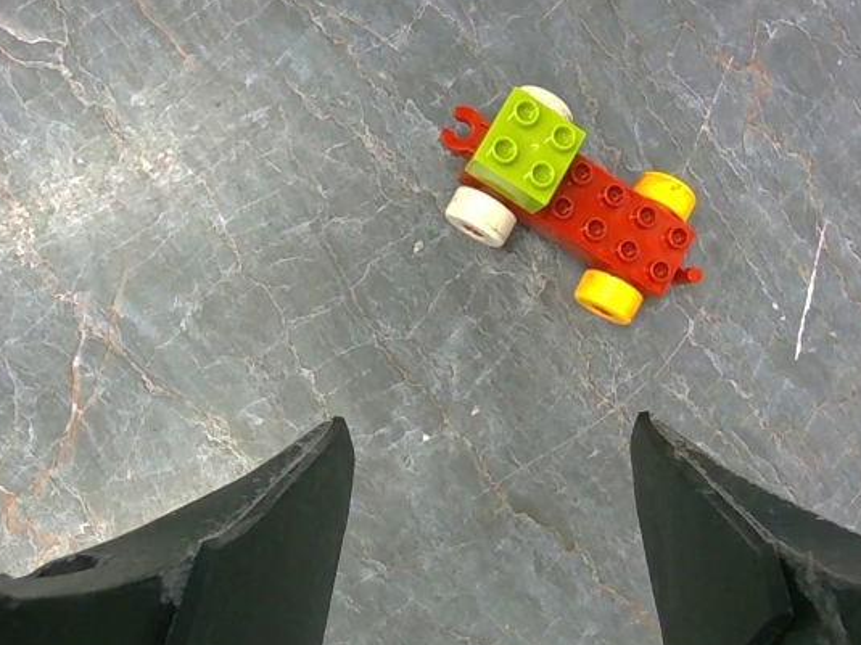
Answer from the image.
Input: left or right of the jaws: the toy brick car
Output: Right.
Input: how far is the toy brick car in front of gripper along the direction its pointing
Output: Approx. 12.4 cm.
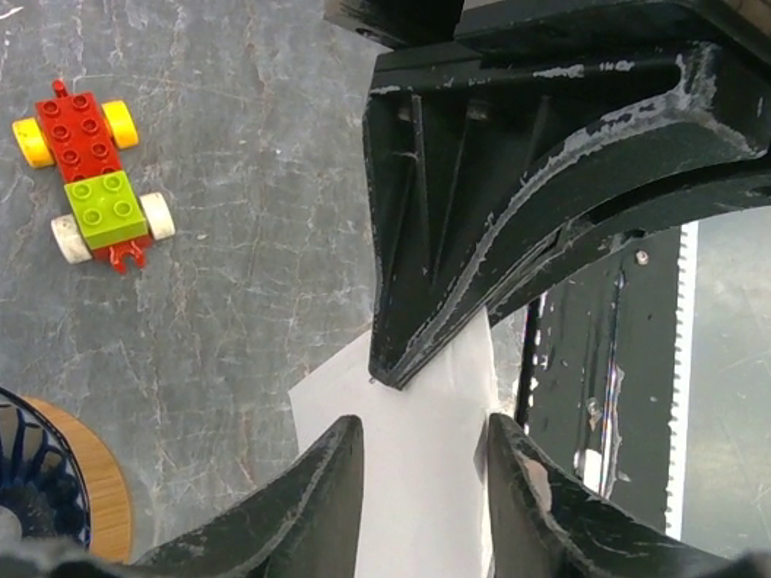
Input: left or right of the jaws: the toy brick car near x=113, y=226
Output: Left.
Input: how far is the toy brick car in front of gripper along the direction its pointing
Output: Approx. 18.6 cm.
